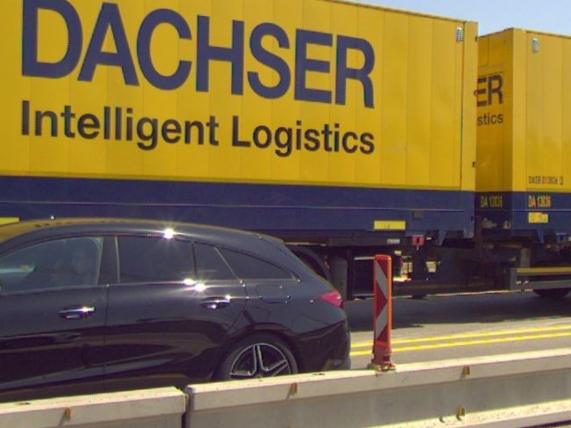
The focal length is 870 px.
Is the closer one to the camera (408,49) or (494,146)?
(408,49)

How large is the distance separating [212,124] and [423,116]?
3.09 meters

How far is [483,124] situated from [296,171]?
310 cm

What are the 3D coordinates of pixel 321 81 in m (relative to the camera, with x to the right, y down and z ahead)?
(0.43, -1.53, 10.49)

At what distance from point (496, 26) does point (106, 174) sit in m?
6.04

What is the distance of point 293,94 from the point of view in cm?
1029

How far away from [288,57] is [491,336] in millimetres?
3957

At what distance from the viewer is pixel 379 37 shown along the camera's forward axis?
10.9 metres

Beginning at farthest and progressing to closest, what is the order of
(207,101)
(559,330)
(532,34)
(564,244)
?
(564,244), (532,34), (559,330), (207,101)

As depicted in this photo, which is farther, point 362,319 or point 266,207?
point 266,207

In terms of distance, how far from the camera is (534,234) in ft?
44.9

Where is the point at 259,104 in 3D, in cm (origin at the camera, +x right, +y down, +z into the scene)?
(-31, -122, 1003)

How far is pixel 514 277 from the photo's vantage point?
1384 centimetres

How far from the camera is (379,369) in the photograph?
546 cm

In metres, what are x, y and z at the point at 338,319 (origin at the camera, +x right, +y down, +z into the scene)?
(0.33, 0.64, 5.44)

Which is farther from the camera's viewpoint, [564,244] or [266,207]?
[564,244]

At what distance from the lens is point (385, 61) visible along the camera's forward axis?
36.2ft

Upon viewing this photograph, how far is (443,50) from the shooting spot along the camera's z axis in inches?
453

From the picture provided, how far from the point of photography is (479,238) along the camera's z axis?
14.4 metres

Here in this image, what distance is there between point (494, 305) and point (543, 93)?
3.20m

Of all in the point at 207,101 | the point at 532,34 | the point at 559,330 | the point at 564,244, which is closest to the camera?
the point at 207,101

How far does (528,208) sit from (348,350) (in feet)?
23.1

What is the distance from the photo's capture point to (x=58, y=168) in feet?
28.9
